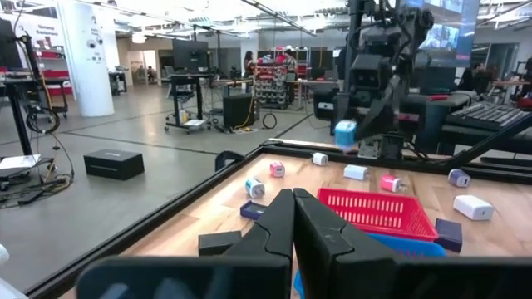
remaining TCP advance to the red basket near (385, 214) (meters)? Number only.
0.279
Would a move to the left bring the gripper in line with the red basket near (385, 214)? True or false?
false
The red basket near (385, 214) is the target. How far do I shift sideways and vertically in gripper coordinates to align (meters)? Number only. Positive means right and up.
0.179, -0.189
